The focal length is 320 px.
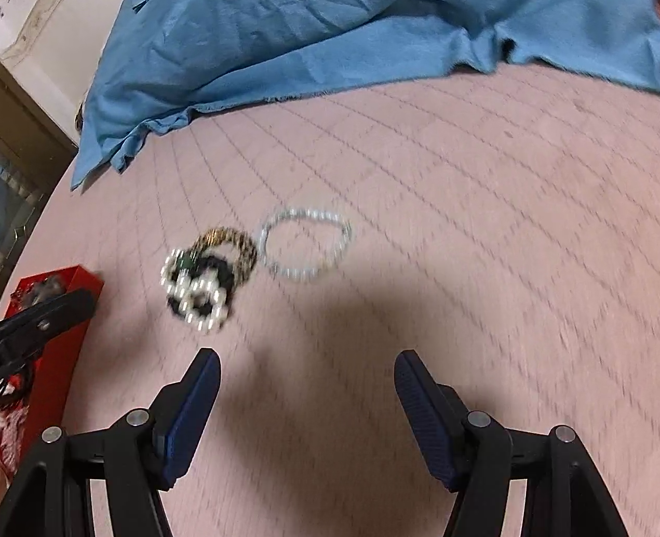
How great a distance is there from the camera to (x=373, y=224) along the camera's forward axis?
0.619 feet

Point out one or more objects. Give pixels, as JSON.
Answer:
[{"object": "thin small-bead bracelet", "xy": [307, 244]}]

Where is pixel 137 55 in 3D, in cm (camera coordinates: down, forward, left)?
(-33.1, 34.3, 28.9)

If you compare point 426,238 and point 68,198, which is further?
point 68,198

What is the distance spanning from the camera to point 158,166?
359mm

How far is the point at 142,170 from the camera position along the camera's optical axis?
1.224 ft

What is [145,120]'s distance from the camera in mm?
425

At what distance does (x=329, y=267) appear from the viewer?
18.4 cm

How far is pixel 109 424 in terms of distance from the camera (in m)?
0.173

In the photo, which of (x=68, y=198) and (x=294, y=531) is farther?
(x=68, y=198)

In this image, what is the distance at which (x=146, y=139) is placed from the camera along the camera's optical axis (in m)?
0.434

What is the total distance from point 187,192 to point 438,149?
0.762 feet

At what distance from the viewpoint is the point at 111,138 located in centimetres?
45.5

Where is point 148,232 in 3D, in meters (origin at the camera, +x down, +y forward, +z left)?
(-0.036, 0.278, 0.178)

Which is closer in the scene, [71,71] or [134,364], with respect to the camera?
[134,364]

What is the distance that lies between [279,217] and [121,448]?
0.598 ft

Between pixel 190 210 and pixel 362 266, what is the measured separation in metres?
0.177

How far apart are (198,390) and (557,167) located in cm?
22.5
